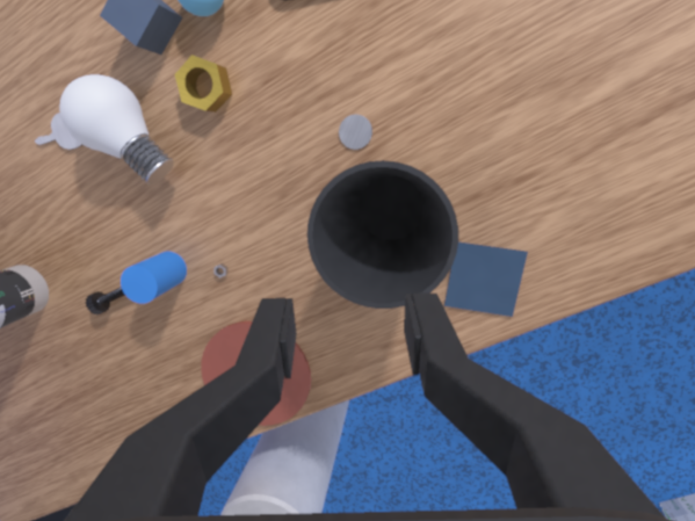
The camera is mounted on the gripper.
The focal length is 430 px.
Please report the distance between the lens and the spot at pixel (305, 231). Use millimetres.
It's 331 mm away.

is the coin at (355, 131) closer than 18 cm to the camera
No.

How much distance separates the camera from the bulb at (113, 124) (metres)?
Roughly 0.287 m from the viewpoint.

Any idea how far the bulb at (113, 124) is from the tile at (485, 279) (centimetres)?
About 28.1 cm.

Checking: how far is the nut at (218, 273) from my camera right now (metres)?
Looks like 0.348 m.

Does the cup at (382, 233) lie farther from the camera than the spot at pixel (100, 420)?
No.

